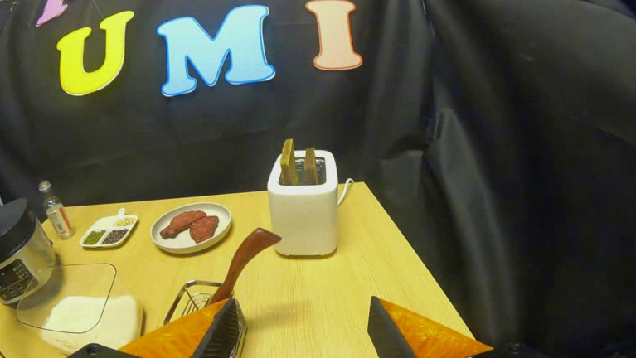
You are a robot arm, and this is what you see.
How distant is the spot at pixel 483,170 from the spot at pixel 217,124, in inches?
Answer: 35.1 in.
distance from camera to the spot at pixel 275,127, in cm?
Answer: 91.1 cm.
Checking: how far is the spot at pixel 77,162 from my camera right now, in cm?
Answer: 69.5 cm.
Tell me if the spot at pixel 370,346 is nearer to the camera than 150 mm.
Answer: No.
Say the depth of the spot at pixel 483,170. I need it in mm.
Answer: 743 mm.
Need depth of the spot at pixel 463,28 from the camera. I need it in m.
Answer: 0.660 m.
